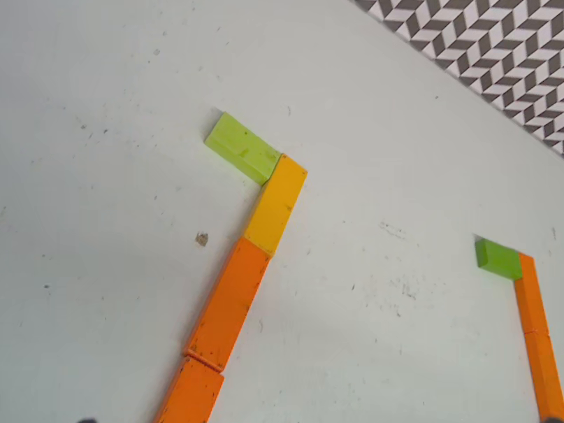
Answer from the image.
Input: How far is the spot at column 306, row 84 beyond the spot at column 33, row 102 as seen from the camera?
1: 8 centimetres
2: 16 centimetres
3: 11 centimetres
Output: 2
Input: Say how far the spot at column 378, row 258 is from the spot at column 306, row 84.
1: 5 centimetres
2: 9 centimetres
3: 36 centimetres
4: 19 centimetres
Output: 4
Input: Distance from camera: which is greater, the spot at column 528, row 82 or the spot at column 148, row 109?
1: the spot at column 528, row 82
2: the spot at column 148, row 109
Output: 1
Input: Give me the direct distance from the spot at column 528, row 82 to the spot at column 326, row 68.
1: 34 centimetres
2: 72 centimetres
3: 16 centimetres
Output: 1
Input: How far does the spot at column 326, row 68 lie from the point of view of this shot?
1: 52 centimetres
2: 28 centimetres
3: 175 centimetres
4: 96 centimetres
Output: 1
